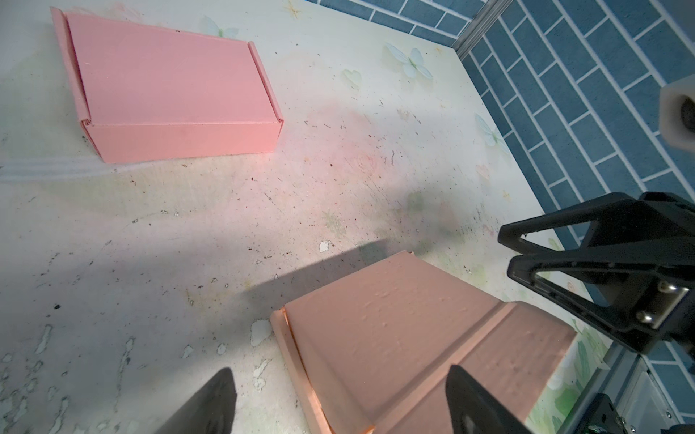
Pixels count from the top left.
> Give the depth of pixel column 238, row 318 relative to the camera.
21.0 cm.
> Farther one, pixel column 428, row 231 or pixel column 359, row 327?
Pixel column 428, row 231.
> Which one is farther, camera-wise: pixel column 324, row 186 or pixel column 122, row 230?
Pixel column 324, row 186.
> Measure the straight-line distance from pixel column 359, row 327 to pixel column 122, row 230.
20.0 cm.
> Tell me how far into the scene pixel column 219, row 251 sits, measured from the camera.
22.1 cm.
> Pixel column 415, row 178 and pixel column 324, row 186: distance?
16.4 cm.
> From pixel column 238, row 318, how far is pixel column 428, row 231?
26.8 cm.
